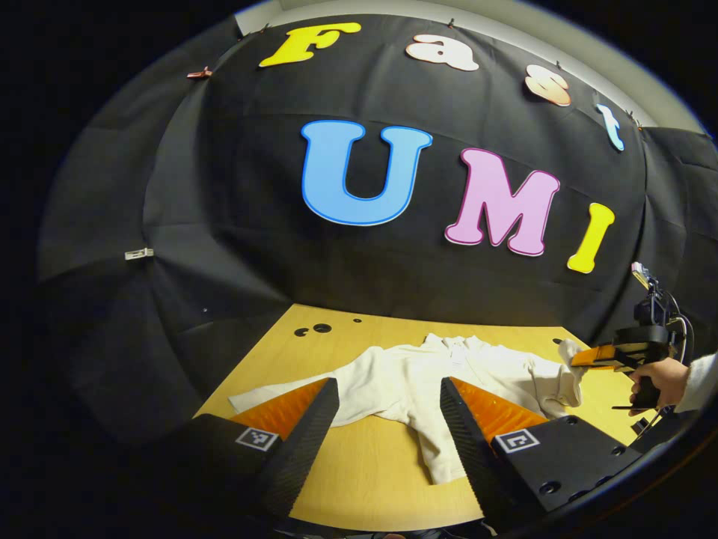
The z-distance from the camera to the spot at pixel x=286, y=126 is 521 millimeters.
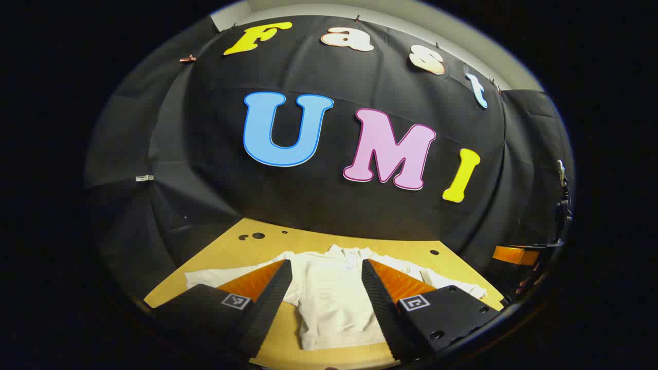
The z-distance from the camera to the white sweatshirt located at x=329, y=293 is 375 millimeters.
